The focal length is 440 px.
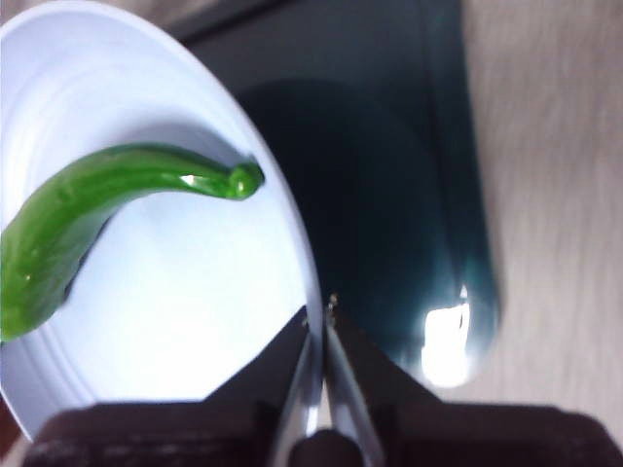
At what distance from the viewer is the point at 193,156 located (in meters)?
0.14

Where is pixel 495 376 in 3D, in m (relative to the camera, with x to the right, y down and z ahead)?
(0.068, 0.056, 0.170)

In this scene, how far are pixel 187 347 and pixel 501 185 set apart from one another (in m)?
0.14

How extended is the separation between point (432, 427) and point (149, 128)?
0.465ft

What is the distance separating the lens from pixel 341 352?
9.9 cm

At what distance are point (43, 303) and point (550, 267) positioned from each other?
204 mm

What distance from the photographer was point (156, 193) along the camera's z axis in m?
0.16

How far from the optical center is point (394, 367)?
9.2cm

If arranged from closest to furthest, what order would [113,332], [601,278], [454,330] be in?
[601,278], [454,330], [113,332]

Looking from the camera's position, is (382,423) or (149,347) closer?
(382,423)

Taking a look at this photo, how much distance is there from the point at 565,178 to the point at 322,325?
0.327 feet

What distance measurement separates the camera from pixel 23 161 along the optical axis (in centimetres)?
18.5

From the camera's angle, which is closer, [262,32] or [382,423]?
[382,423]

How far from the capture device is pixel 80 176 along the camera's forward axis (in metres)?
0.16

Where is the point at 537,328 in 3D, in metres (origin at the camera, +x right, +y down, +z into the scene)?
(0.080, 0.035, 0.161)

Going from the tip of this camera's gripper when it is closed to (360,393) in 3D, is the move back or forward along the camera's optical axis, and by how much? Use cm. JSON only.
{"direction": "back", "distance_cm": 4.1}

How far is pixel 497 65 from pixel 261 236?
10.2 centimetres

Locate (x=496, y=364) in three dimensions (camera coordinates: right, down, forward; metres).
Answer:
(0.068, 0.051, 0.169)

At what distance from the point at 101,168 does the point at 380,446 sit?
0.431ft

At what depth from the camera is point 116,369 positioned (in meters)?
0.20

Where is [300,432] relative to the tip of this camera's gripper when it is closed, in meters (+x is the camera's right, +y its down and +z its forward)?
(-0.005, 0.018, -0.019)

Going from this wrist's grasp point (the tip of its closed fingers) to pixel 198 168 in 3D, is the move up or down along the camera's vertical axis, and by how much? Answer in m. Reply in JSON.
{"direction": "up", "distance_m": 0.050}

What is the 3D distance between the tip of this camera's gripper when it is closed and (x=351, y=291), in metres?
0.07

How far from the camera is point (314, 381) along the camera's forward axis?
0.12 m

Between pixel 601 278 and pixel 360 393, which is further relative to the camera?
pixel 601 278

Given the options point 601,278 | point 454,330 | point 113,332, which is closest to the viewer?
point 601,278

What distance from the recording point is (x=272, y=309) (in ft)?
0.50
